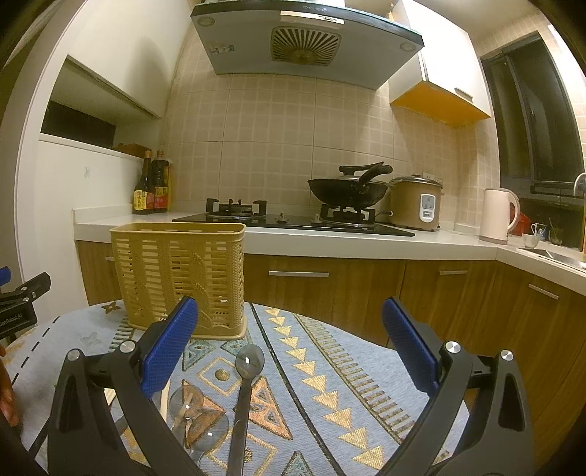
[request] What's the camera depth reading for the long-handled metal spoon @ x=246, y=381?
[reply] 20.6 cm.
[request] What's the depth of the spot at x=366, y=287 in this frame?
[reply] 57.6 cm.
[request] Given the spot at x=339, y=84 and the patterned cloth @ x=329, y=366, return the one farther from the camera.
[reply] The spot at x=339, y=84.
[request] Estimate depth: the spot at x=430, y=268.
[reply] 58.5 cm.
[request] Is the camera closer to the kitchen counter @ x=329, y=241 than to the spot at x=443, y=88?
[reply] Yes.
